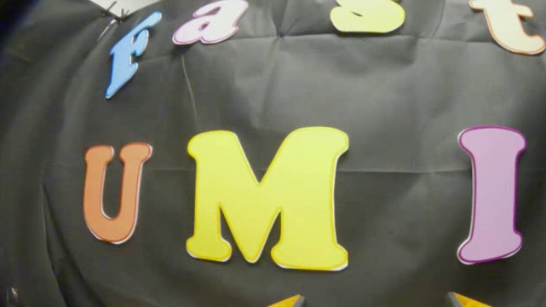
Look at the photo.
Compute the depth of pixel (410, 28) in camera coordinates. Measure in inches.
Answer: 28.0 inches
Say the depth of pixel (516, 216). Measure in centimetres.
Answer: 40.4 centimetres
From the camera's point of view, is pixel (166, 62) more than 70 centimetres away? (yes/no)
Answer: yes
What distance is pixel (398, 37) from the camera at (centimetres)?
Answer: 70.7 centimetres
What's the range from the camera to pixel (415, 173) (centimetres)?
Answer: 52.5 centimetres
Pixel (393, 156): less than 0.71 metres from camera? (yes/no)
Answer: yes
